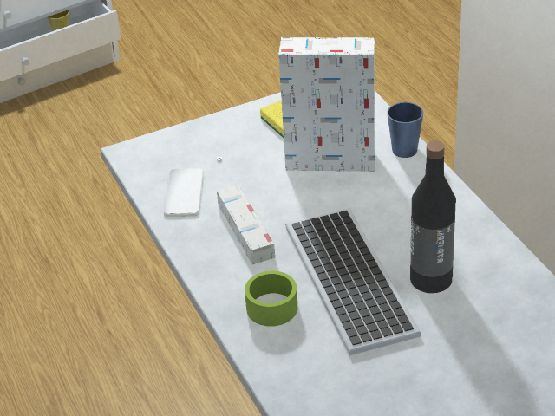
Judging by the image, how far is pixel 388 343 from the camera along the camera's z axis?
2.22 meters

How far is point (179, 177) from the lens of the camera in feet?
8.54

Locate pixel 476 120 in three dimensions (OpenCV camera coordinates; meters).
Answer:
(0.466, -0.206, 3.038)

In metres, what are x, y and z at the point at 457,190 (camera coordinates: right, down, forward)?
(0.352, -0.035, 2.539)

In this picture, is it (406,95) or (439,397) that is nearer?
(439,397)

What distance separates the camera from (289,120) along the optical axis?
2.53 meters

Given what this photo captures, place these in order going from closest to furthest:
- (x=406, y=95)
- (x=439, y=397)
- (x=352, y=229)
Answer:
1. (x=439, y=397)
2. (x=352, y=229)
3. (x=406, y=95)

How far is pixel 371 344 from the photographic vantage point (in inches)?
87.05

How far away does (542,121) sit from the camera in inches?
108.84

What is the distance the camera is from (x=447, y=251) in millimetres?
2267

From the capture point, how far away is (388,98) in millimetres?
4422

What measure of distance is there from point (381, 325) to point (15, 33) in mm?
2685

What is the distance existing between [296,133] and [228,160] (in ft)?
0.57

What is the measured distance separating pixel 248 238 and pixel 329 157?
0.940 ft

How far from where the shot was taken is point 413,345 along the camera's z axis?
2223 millimetres

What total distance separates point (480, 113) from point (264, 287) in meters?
0.92

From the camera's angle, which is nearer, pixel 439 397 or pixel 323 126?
pixel 439 397
